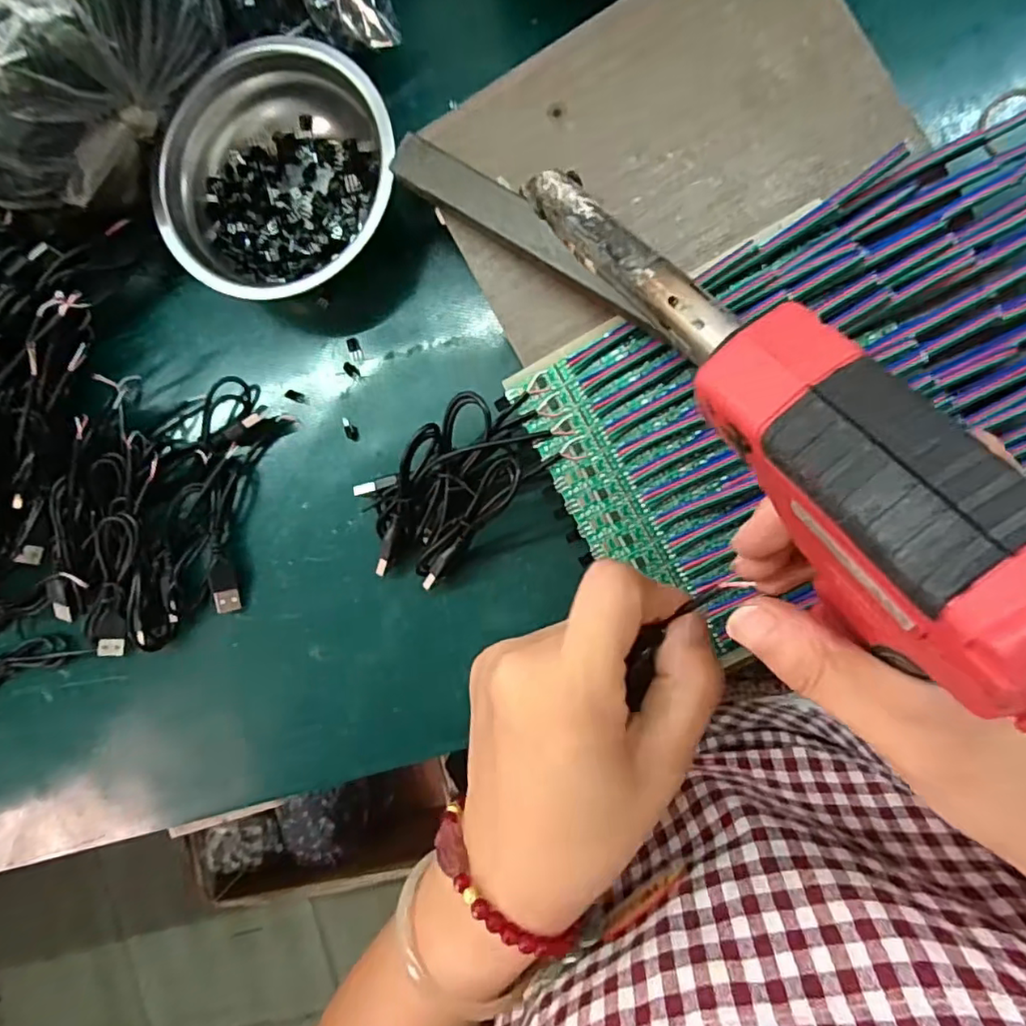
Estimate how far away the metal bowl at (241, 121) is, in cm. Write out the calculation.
Edges: (271, 36), (270, 302)
Actual size: about 14.3 cm
Apparent size = sqrt((271 - 270)^2 + (302 - 36)^2) = 266 px
Focal length: about 600 px
Distance from the camera = focal length * actual size / apparent size = 600 * 14.3 / 266 = 32.3 cm
